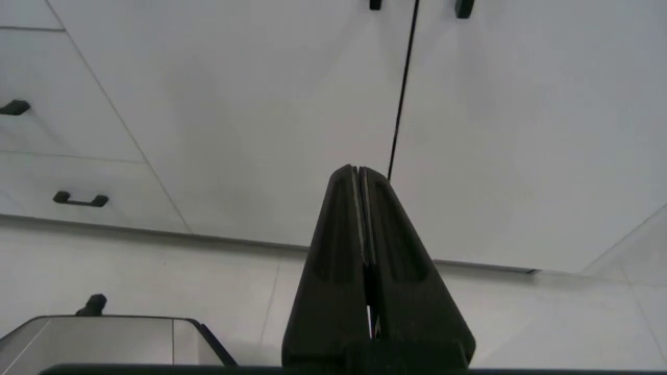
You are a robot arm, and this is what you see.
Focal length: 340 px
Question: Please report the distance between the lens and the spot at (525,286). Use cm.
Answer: I'd say 69.1 centimetres.

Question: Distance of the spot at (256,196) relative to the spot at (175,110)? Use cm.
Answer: Just about 18.4 centimetres.

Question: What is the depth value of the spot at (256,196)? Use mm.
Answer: Its depth is about 558 millimetres.

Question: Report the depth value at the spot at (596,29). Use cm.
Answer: About 31.0 centimetres.

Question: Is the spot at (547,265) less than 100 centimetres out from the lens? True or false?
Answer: true

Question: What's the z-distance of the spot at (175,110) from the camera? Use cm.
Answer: Somewhere near 43.6 centimetres.

